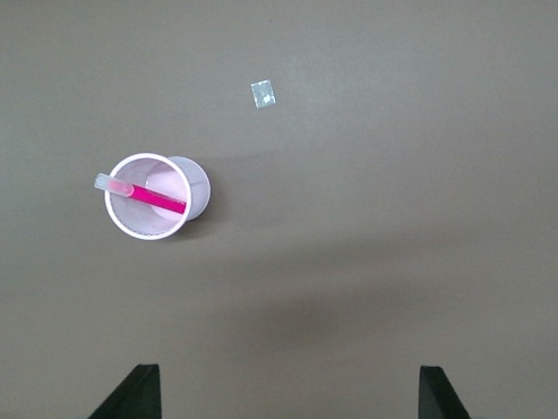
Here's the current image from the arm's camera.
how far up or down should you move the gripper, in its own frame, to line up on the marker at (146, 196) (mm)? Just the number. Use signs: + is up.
49

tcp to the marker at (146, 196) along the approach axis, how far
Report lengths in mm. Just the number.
314

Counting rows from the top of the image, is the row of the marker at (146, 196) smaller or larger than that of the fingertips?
Smaller.

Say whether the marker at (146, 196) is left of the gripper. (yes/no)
Yes.

